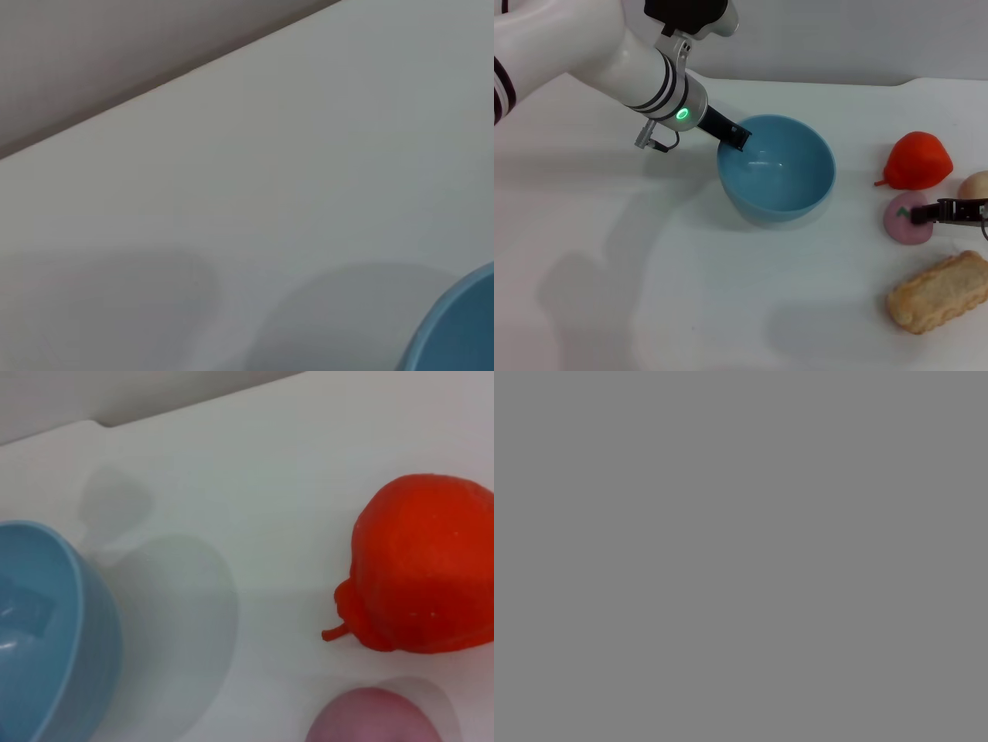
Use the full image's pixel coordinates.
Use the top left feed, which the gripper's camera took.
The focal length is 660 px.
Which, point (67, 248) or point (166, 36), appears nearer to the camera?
point (67, 248)

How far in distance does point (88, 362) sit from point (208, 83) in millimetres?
158

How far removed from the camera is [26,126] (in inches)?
13.31

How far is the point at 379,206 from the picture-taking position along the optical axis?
1.072ft

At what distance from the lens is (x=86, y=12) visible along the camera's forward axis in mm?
303

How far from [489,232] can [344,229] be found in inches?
2.74

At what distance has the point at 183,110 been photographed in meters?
0.34

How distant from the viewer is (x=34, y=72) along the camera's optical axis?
0.31 meters

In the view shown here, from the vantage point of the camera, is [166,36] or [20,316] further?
[166,36]

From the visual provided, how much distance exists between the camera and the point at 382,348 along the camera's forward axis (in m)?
0.29

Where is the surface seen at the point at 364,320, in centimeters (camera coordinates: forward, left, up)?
(29.5, -5.1, -5.9)

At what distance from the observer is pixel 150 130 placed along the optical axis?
0.33 metres

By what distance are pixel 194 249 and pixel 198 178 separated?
0.04 metres

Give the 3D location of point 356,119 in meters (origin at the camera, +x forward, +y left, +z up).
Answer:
(0.353, -0.057, 0.035)

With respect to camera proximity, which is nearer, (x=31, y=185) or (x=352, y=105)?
(x=31, y=185)

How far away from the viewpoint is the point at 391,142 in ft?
1.14

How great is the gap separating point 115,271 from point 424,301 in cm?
13.7

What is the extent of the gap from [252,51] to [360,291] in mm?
146

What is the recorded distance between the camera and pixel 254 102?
13.77 inches

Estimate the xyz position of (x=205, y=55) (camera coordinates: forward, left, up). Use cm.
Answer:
(39.1, 2.4, 7.7)

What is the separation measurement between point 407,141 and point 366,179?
0.04 metres
